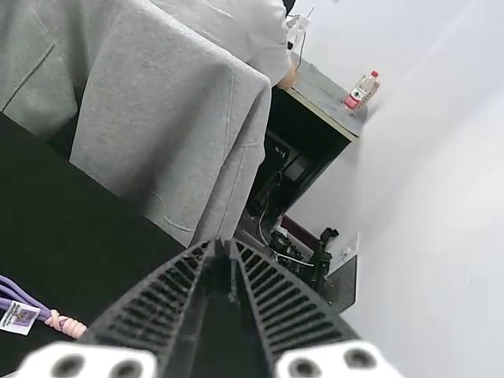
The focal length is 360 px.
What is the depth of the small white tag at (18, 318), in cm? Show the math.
True size ≈ 2.9 cm
Opposite edges: (14, 332), (23, 304)
Size in pixels = √((23 - 14)² + (332 - 304)²) = 29 px
Distance = focal length · true size / size in pixels = 360 · 2.9 / 29 = 36.0 cm
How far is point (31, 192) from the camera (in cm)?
47.8
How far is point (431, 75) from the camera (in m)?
1.58
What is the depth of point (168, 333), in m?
0.09
